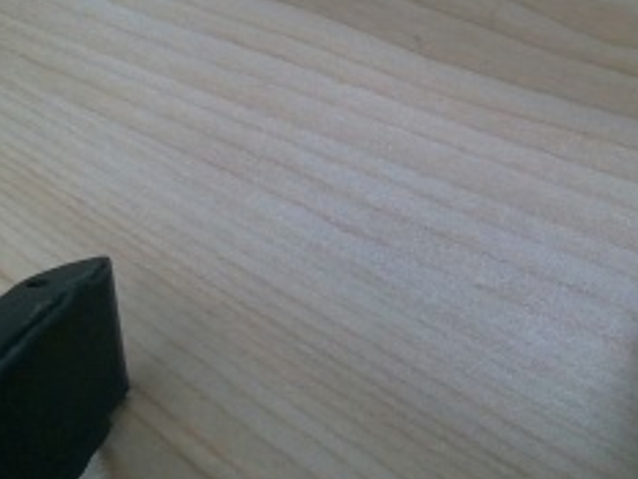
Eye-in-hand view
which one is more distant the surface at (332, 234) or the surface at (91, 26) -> The surface at (91, 26).
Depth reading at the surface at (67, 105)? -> 125 millimeters.
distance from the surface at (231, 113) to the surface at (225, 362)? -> 51 millimeters.
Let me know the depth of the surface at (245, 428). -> 95 millimeters.
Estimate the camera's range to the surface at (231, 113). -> 122 millimeters.
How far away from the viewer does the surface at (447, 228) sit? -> 108 millimeters.
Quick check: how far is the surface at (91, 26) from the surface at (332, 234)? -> 75 millimeters.
